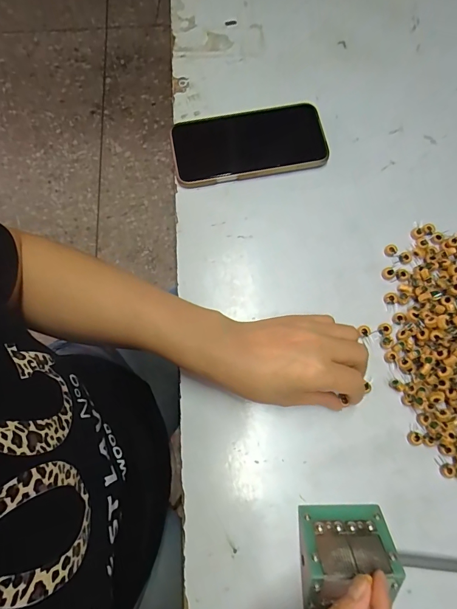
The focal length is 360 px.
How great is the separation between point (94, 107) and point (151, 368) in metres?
1.275

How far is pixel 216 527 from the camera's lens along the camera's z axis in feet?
0.995

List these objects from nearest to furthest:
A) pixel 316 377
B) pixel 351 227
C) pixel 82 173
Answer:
pixel 316 377, pixel 351 227, pixel 82 173

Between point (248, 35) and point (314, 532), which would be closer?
point (314, 532)

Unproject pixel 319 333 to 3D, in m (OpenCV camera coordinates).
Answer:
(0.071, 0.023, 0.284)

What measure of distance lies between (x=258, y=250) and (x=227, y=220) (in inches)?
1.81

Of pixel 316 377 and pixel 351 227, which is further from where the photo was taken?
pixel 351 227

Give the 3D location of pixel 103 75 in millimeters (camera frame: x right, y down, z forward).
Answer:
(-490, -900, 1426)

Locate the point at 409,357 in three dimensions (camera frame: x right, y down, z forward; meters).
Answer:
(0.164, 0.047, 0.328)

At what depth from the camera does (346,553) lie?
0.273m

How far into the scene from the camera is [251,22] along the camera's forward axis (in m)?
0.460

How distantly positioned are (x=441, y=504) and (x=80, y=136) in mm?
1450

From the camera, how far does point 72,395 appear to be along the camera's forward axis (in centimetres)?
24.1

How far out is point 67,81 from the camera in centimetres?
142.6

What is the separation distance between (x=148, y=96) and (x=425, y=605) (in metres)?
1.535

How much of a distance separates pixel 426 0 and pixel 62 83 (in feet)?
4.579

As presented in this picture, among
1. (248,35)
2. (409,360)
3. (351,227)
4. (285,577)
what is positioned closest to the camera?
(285,577)

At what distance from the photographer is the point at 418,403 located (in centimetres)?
32.2

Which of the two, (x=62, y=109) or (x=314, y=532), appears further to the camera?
(x=62, y=109)

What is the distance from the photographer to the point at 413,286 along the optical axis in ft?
1.155

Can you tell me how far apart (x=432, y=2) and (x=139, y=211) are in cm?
96.0

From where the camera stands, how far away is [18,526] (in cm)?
17.2

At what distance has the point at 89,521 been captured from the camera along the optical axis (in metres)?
0.213
